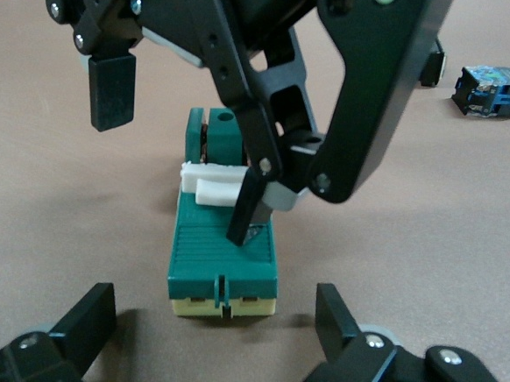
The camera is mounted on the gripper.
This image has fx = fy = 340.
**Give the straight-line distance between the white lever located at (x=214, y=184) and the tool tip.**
2.4in in a straight line.

